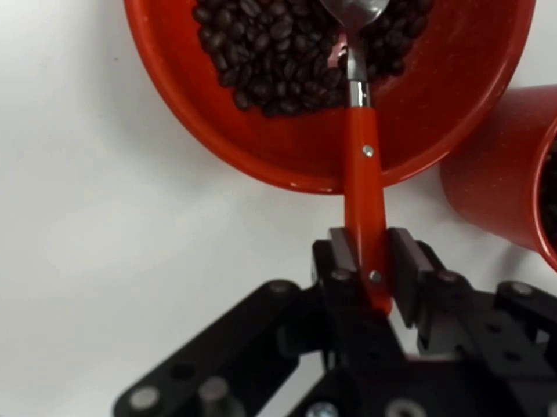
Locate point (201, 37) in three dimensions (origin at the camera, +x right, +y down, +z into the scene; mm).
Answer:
(-36, -81, 202)

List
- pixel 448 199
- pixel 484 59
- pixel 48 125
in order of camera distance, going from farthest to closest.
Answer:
pixel 448 199 > pixel 48 125 > pixel 484 59

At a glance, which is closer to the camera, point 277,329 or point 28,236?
point 277,329

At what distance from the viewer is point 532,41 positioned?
236 mm

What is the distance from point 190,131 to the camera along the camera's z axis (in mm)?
169

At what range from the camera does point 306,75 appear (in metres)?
0.211

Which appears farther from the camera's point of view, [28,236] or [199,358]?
[28,236]

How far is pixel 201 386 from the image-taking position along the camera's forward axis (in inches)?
3.36

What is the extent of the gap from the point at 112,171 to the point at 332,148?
11.2 cm

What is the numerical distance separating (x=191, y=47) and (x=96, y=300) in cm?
13.9

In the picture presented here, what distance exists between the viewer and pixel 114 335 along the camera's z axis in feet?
0.764

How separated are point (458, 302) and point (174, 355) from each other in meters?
0.075

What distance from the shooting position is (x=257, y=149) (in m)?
0.199

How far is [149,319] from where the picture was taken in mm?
234

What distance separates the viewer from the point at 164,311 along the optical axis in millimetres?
234

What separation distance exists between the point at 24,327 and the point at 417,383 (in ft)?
0.714

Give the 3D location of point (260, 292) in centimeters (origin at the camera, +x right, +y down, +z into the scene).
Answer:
(-0.5, 2.3, 11.8)

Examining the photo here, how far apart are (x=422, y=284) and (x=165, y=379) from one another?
0.083 metres

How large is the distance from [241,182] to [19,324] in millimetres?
137

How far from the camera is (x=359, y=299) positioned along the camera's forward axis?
11.6 centimetres

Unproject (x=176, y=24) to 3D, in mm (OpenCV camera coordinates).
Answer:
(-45, -82, 190)

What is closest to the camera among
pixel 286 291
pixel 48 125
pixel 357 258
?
pixel 286 291

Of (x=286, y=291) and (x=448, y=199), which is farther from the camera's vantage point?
(x=448, y=199)
